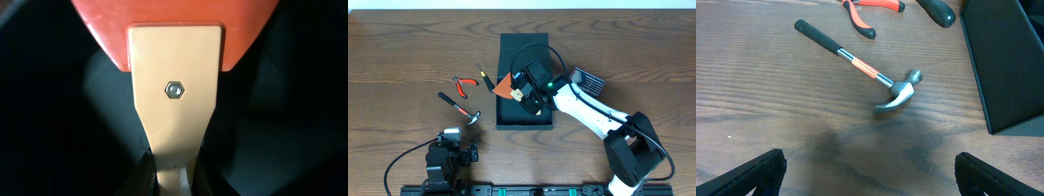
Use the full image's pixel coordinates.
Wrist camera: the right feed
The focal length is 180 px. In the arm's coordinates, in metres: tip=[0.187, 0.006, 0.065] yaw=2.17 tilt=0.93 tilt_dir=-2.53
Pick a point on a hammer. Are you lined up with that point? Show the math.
Hammer: pixel (859, 62)
Where the gripper would land if lowered straight down: (870, 172)
Gap right in the picture ~ -0.014 m
Gap up in the picture ~ 0.117 m
Picture right, in the arm's axes = (cos(yaw), sin(yaw)) = (cos(2.17), sin(2.17)) = (-0.564, 0.826)
Picture up, in the arm's axes = (-sin(yaw), cos(yaw)) = (-0.826, -0.564)
Move = gap right * picture right + gap up * picture up = -0.014 * (-0.564, 0.826) + 0.117 * (-0.826, -0.564) = (-0.089, -0.078) m
New position = tip + move = (0.187, 0.006) + (-0.089, -0.078) = (0.098, -0.072) m
Distance to move = sqrt((-0.089)**2 + (-0.078)**2) = 0.118 m
Lined up (within 0.02 m)? 0.118 >= 0.02, so no
